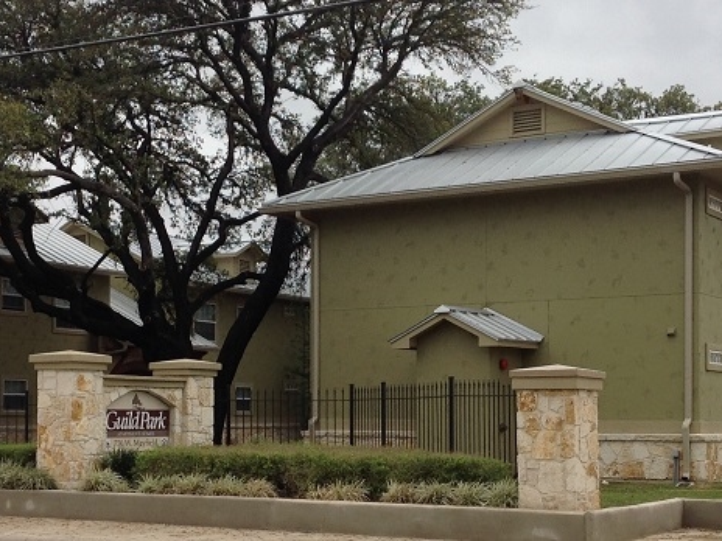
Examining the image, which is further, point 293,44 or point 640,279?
point 293,44

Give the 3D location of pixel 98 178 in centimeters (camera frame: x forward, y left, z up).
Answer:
(3204, 640, 226)

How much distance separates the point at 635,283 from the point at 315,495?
1003 cm

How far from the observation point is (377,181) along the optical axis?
28.8 m

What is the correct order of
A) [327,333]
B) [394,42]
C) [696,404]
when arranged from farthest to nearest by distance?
[394,42] → [327,333] → [696,404]

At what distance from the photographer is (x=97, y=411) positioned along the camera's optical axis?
1950cm

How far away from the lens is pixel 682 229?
2460cm

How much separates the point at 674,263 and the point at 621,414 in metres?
3.00

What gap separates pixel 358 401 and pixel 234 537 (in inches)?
453

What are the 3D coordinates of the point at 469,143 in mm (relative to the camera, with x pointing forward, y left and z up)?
(29651, -2423, 2843)

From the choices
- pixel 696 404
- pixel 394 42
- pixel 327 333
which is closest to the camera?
pixel 696 404

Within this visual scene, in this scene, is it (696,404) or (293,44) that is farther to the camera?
(293,44)

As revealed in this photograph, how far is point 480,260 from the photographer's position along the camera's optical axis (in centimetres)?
2695

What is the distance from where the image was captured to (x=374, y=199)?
27.6 m

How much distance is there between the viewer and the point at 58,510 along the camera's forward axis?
60.5ft

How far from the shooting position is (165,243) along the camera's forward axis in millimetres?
33675

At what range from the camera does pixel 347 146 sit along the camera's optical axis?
123 feet

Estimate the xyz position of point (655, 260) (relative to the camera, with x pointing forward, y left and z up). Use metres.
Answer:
(24.96, -5.54, 0.19)

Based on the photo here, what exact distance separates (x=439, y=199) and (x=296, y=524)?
1178 centimetres

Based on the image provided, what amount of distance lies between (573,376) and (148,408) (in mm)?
7926

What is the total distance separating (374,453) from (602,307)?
8795mm

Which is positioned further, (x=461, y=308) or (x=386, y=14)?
(x=386, y=14)

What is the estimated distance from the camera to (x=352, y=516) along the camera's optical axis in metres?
16.4
